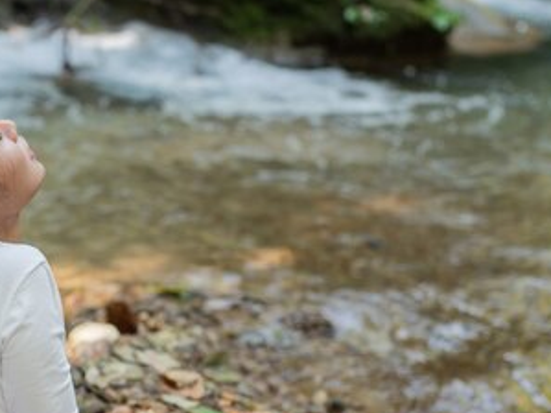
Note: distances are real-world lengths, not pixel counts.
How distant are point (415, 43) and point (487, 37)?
4.00ft

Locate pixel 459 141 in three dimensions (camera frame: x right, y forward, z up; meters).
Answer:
(1.12, 6.38, 0.40)

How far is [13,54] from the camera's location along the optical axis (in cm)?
794

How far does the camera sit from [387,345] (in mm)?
3693

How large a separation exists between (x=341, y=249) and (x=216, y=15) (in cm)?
463

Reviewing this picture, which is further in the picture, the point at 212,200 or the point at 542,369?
the point at 212,200

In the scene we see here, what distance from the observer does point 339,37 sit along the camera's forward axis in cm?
863

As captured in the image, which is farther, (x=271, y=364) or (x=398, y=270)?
(x=398, y=270)

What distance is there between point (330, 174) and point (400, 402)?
244cm

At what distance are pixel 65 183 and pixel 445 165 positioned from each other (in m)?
2.10

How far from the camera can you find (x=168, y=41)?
336 inches

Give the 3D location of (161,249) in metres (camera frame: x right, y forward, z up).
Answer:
(-0.49, 4.42, -0.18)

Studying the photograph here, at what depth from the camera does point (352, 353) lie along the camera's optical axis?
363 centimetres

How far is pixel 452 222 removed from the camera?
4.93 m

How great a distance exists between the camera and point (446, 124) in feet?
22.2

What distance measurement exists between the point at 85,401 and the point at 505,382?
55.5 inches

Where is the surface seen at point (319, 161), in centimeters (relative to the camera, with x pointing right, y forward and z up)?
(25, 586, 25)

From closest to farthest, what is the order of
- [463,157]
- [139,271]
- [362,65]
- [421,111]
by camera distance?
[139,271] < [463,157] < [421,111] < [362,65]

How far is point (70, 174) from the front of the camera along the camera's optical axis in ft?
17.6

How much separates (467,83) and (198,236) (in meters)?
4.00

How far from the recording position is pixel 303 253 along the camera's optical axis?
4487 mm

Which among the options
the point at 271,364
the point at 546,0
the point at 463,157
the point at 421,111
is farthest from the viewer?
the point at 546,0

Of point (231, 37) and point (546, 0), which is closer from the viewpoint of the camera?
point (231, 37)
